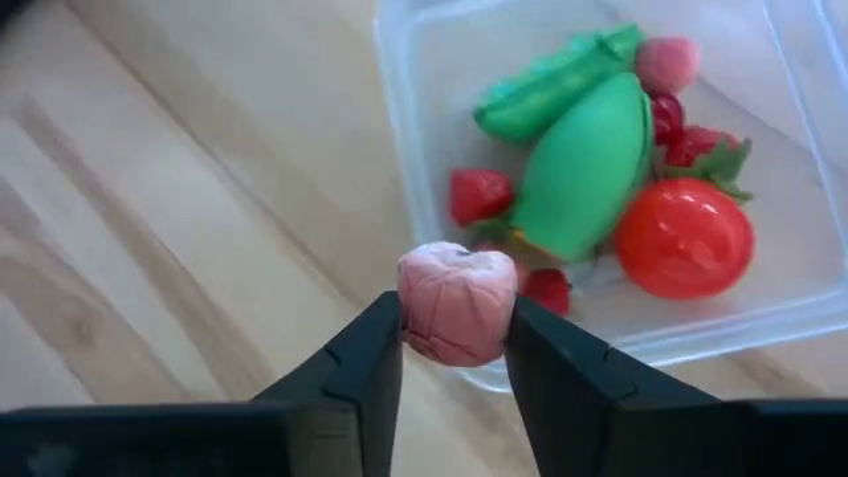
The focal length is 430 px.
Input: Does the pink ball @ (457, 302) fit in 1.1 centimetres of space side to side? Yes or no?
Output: No
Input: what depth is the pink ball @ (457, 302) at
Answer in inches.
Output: ~3.7 inches
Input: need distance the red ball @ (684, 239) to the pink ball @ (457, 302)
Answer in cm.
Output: ~13.5 centimetres
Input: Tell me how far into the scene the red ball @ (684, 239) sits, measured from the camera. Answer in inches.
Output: ~7.1 inches
